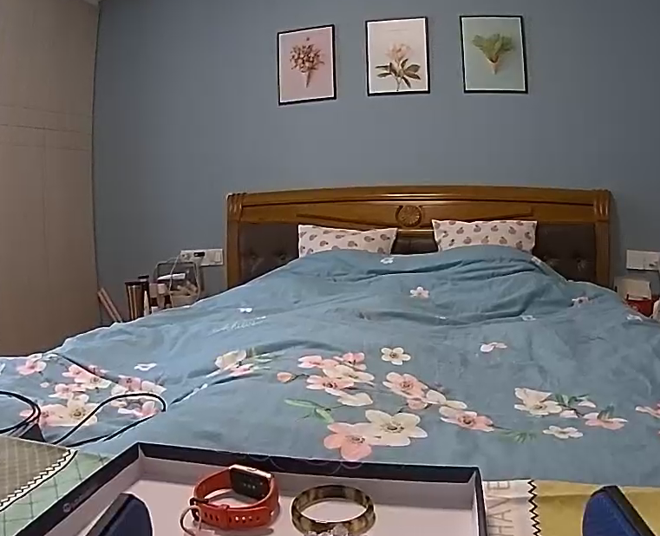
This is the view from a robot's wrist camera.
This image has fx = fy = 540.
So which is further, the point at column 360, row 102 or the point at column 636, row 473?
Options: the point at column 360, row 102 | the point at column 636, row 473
the point at column 360, row 102
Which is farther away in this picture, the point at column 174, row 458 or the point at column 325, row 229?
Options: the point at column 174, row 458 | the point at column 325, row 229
the point at column 325, row 229
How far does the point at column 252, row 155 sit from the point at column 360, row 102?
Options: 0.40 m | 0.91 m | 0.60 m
0.60 m
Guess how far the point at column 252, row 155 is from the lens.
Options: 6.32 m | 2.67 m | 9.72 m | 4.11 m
2.67 m
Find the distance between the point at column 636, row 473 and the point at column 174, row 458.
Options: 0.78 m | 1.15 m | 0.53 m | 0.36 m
0.53 m
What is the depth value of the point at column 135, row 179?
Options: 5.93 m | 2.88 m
2.88 m
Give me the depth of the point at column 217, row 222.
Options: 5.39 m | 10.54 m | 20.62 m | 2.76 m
2.76 m
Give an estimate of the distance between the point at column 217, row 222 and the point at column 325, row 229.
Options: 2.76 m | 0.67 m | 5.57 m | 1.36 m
0.67 m
